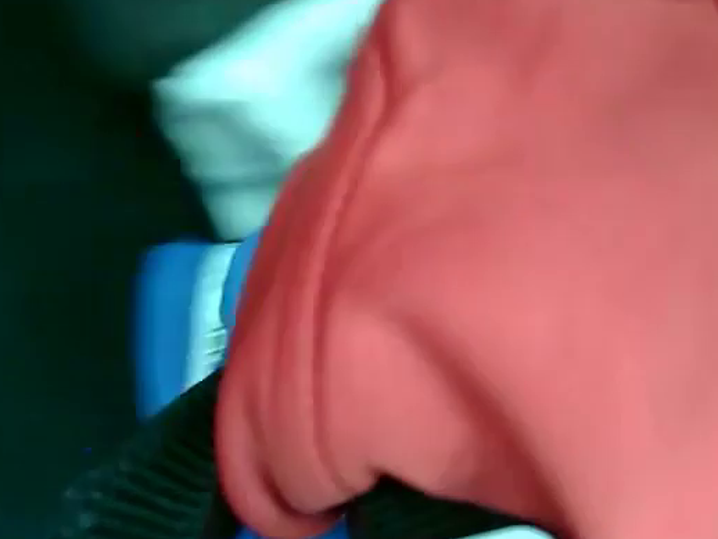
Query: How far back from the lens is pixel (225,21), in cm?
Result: About 16.4 cm.
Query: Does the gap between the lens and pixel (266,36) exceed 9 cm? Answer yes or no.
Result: Yes.
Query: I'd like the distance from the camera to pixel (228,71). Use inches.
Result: About 6.4 in.
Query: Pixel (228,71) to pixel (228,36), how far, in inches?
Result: About 0.4 in.
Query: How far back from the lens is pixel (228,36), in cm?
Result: About 16.4 cm.
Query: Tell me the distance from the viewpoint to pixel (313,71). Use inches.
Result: About 6.4 in.
